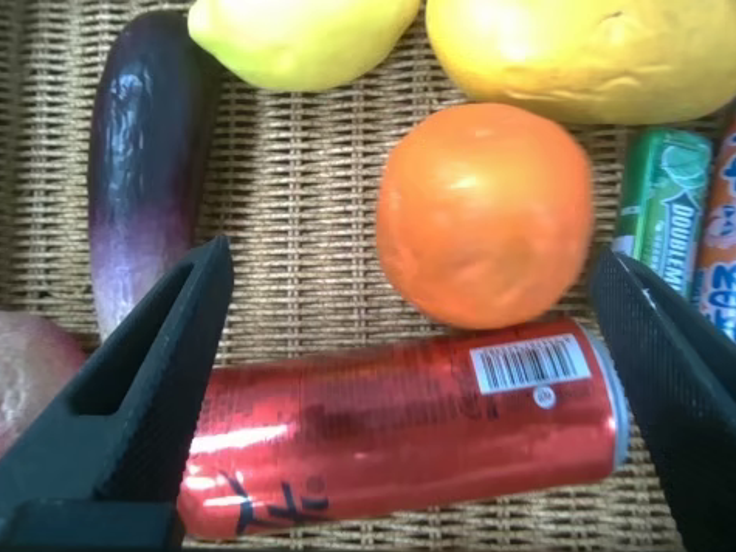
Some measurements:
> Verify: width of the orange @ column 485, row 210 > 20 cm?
no
